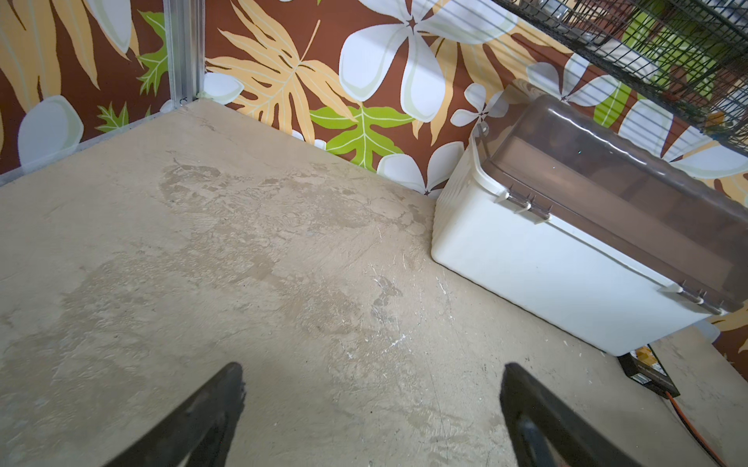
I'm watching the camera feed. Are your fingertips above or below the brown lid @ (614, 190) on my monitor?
Below.
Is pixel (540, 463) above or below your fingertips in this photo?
Below.
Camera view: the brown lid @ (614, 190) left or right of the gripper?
Right.
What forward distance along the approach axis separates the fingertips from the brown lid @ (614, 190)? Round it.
19cm.
